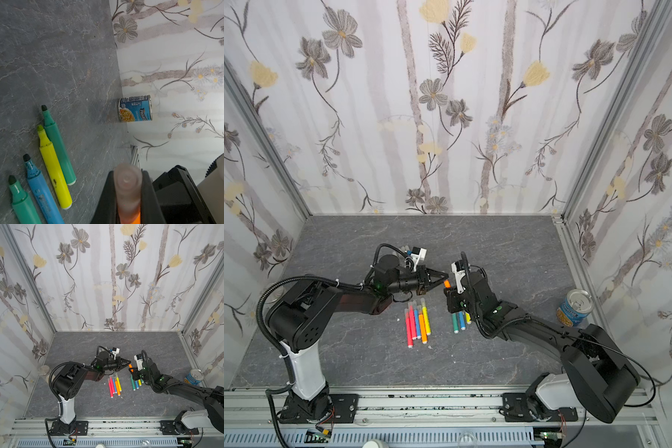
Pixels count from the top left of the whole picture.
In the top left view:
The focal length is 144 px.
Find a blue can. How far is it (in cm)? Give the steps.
Location: (135, 109)
Opposite edges: (133, 97), (135, 121)
Span in pixels = √((135 - 133)² + (121 - 97)²) = 24 px
True span ≈ 7.9 cm
Depth = focal length × true span / span in pixels = 144 × 7.9 / 24 = 47.4 cm
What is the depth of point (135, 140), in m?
0.715
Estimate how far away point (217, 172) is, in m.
0.134
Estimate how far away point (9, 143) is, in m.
0.148
